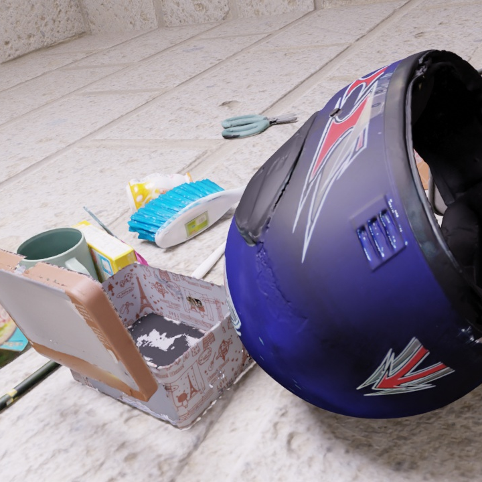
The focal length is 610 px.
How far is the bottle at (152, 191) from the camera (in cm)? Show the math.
Opposite edges: (130, 204), (189, 173)
True span across the line of sight ≈ 11.0 cm
Apparent span = √((189 − 130)² + (204 − 173)²) = 67 px
Distance from the camera = focal length × true span ÷ apparent span = 610 × 11.0 ÷ 67 = 100.1 cm
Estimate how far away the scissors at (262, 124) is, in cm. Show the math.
Opposite edges: (222, 130), (297, 116)
True span across the line of sight ≈ 16.1 cm
Apparent span = √((297 − 222)² + (130 − 116)²) = 76 px
Distance from the camera = focal length × true span ÷ apparent span = 610 × 16.1 ÷ 76 = 129.2 cm
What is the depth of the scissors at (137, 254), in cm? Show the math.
Opposite edges: (83, 206), (146, 264)
True span across the line of sight ≈ 11.1 cm
Apparent span = √((146 − 83)² + (264 − 206)²) = 86 px
Distance from the camera = focal length × true span ÷ apparent span = 610 × 11.1 ÷ 86 = 78.7 cm
